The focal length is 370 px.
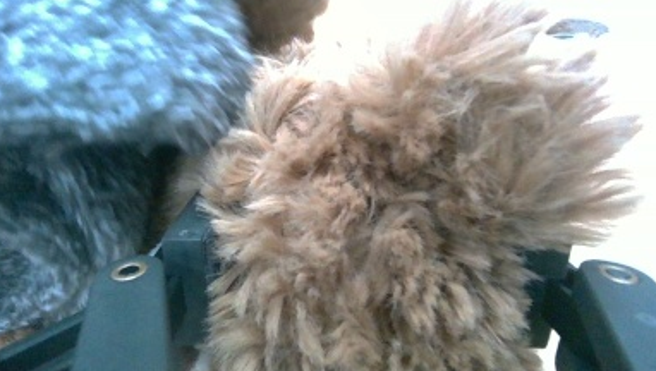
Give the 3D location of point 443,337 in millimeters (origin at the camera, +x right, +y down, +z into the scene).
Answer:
(20, 26, 66)

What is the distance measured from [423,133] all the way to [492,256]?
0.024 m

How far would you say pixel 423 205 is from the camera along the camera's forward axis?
0.209 ft

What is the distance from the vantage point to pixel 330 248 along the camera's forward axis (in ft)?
0.204

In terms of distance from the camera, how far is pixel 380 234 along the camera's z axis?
0.205 ft

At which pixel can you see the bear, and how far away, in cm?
(399,222), 6.3 cm

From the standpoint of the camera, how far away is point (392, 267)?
6.2 cm

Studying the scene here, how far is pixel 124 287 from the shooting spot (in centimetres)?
6.0

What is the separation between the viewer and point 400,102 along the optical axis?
63mm

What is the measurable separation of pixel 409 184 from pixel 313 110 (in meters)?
0.022

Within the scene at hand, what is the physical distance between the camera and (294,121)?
6.9 centimetres

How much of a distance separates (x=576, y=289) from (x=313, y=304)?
0.152 ft

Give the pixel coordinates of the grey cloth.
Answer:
(62, 100)

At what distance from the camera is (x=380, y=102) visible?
6.4 centimetres

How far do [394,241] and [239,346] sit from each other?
0.114ft

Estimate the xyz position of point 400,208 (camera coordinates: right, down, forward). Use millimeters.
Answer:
(12, 4, 64)
